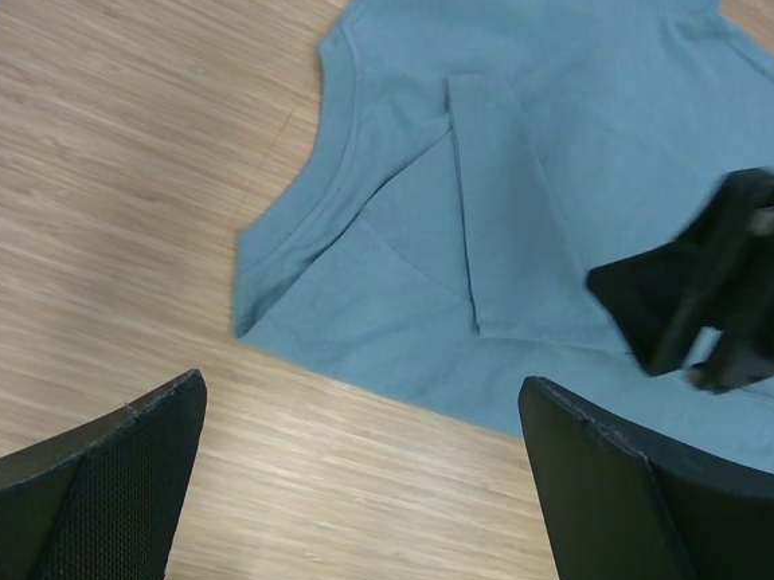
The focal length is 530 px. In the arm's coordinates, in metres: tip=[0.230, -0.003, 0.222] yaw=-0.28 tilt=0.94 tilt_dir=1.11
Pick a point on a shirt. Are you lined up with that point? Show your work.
Shirt: pixel (539, 169)
Spot straight below the gripper: (295, 359)
Offset right in the image ≈ 0.183 m
Offset up in the image ≈ 0.141 m
Image right, in the arm's axes = (cos(yaw), sin(yaw)) = (cos(-0.28), sin(-0.28)) = (0.961, -0.276)
Image up, in the arm's axes = (-sin(yaw), cos(yaw)) = (0.276, 0.961)
Move = offset right · image right + offset up · image up = 0.183 · (0.961, -0.276) + 0.141 · (0.276, 0.961) = (0.215, 0.085) m
New position = tip + move = (0.230, -0.003) + (0.215, 0.085) = (0.445, 0.082) m
Length of the move = √(0.215² + 0.085²) = 0.231 m
Lined up (within 0.02 m)? 0.231 ≥ 0.02, so no
